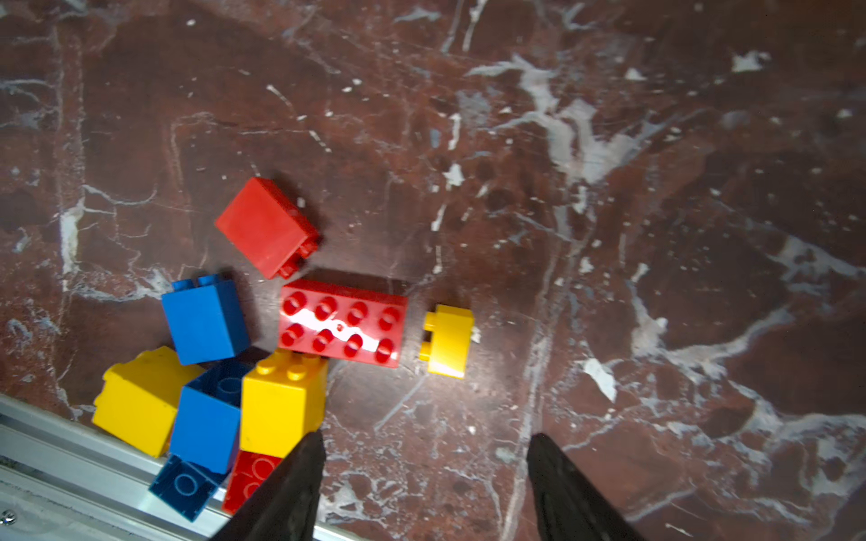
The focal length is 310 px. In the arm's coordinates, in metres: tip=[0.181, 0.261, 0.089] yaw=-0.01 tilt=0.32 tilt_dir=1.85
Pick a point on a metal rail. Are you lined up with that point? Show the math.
Metal rail: at (70, 450)
Spot straight below the gripper: (431, 354)
Gap right in the image ~ -0.240 m
Gap up in the image ~ -0.076 m
Image right, in the arm's axes = (cos(yaw), sin(yaw)) = (cos(-0.01), sin(-0.01)) = (1.000, -0.010)
Image up, in the arm's axes = (-sin(yaw), cos(yaw)) = (0.010, 1.000)
Move = gap right * image right + gap up * image up = -0.240 * (1.000, -0.010) + (-0.076) * (0.010, 1.000) = (-0.241, -0.074) m
Target = tip + move = (0.181, 0.261) + (-0.241, -0.074) = (-0.060, 0.187) m
Length of the move = sqrt((-0.241)**2 + (-0.074)**2) = 0.252 m
Lined up (within 0.02 m)? 0.252 >= 0.02, so no
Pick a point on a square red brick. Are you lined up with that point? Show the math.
Square red brick: at (267, 226)
Spot straight below the gripper: (431, 354)
Gap right in the image ~ -0.082 m
Gap up in the image ~ 0.061 m
Image right, in the arm's axes = (cos(yaw), sin(yaw)) = (cos(-0.01), sin(-0.01)) = (1.000, -0.010)
Image up, in the arm's axes = (-sin(yaw), cos(yaw)) = (0.010, 1.000)
Move = gap right * image right + gap up * image up = -0.082 * (1.000, -0.010) + 0.061 * (0.010, 1.000) = (-0.081, 0.062) m
Target = tip + move = (0.181, 0.261) + (-0.081, 0.062) = (0.100, 0.323) m
Length of the move = sqrt((-0.081)**2 + 0.062**2) = 0.102 m
Lined up (within 0.02 m)? 0.102 >= 0.02, so no
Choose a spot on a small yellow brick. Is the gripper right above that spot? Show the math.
Small yellow brick: at (448, 341)
Spot straight below the gripper: (431, 354)
Gap right in the image ~ 0.009 m
Gap up in the image ~ 0.007 m
Image right, in the arm's axes = (cos(yaw), sin(yaw)) = (cos(-0.01), sin(-0.01)) = (1.000, -0.010)
Image up, in the arm's axes = (-sin(yaw), cos(yaw)) = (0.010, 1.000)
Move = gap right * image right + gap up * image up = 0.009 * (1.000, -0.010) + 0.007 * (0.010, 1.000) = (0.009, 0.007) m
Target = tip + move = (0.181, 0.261) + (0.009, 0.007) = (0.190, 0.268) m
Length of the move = sqrt(0.009**2 + 0.007**2) = 0.011 m
Lined up (within 0.02 m)? 0.011 < 0.02, so yes
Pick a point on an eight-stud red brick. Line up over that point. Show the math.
Eight-stud red brick: at (342, 323)
Spot straight below the gripper: (431, 354)
Gap right in the image ~ -0.045 m
Gap up in the image ~ 0.017 m
Image right, in the arm's axes = (cos(yaw), sin(yaw)) = (cos(-0.01), sin(-0.01)) = (1.000, -0.010)
Image up, in the arm's axes = (-sin(yaw), cos(yaw)) = (0.010, 1.000)
Move = gap right * image right + gap up * image up = -0.045 * (1.000, -0.010) + 0.017 * (0.010, 1.000) = (-0.045, 0.017) m
Target = tip + move = (0.181, 0.261) + (-0.045, 0.017) = (0.136, 0.278) m
Length of the move = sqrt((-0.045)**2 + 0.017**2) = 0.048 m
Lined up to begin with (within 0.02 m)? 0.048 >= 0.02, so no
